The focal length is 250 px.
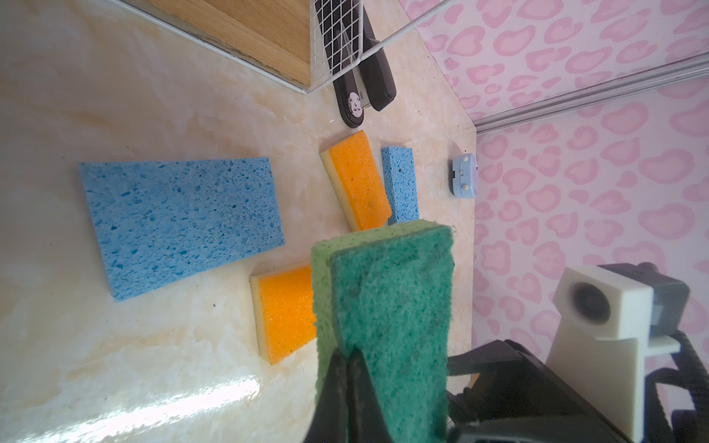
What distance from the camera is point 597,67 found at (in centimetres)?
54.6

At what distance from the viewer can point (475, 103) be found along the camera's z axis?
696 mm

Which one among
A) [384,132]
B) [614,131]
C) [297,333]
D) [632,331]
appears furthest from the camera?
[614,131]

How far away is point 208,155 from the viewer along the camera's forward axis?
196 millimetres

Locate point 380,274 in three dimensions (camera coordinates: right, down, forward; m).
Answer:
(0.014, 0.019, 0.094)

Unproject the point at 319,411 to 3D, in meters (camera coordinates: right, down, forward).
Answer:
(-0.007, 0.047, 0.065)

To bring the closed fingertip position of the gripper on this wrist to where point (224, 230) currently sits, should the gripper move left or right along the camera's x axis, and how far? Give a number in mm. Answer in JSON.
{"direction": "left", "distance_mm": 91}

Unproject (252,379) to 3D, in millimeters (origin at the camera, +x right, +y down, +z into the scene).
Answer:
(-80, 129, 215)

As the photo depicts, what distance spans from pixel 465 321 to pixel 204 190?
2.130 ft

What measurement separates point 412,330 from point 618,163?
2.534 feet

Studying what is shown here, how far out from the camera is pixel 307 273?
237mm

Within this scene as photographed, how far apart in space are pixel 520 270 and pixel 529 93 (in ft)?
1.420

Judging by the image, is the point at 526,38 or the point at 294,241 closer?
the point at 294,241

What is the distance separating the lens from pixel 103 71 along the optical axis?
0.153 meters

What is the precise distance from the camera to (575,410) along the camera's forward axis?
14.0 cm

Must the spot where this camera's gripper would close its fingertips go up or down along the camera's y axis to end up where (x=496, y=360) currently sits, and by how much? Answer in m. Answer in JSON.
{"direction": "down", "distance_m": 0.037}

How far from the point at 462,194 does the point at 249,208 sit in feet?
1.620

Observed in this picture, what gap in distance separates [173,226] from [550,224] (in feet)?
2.601

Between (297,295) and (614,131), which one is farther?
(614,131)

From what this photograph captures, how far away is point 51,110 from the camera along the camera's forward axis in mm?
137

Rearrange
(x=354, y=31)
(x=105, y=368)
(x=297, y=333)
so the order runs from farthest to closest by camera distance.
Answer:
(x=354, y=31)
(x=297, y=333)
(x=105, y=368)

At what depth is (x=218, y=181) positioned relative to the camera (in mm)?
187

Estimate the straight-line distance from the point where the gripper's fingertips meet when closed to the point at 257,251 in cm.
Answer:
13.8

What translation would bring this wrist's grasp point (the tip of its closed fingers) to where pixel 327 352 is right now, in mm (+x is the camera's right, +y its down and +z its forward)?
(-6, -5, -2)

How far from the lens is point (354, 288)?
0.088 m

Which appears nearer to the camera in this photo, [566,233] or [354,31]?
[354,31]

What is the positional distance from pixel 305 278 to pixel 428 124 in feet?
1.336
